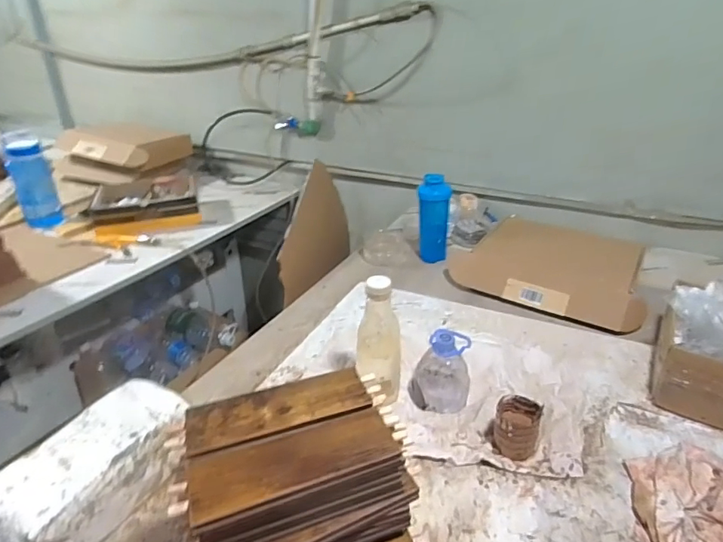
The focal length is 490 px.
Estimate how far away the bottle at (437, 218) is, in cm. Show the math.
Endpoints: (435, 173), (435, 263)
True size ≈ 23.5 cm
Size in the image = 263 - 173 = 90 px
Depth = focal length · true size / size in the image = 490 · 23.5 / 90 = 127.9 cm
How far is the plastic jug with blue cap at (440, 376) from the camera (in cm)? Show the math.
Endpoints: (441, 327), (441, 413)
True size ≈ 14.4 cm
Size in the image = 413 - 327 = 86 px
Depth = focal length · true size / size in the image = 490 · 14.4 / 86 = 82.0 cm
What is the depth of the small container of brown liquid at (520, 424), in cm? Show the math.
Endpoints: (517, 394), (517, 461)
True size ≈ 9.9 cm
Size in the image = 461 - 394 = 67 px
Depth = focal length · true size / size in the image = 490 · 9.9 / 67 = 72.4 cm
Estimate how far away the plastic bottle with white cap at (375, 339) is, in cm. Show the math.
Endpoints: (383, 275), (383, 402)
True size ≈ 20.3 cm
Size in the image = 402 - 275 = 127 px
Depth = focal length · true size / size in the image = 490 · 20.3 / 127 = 78.3 cm
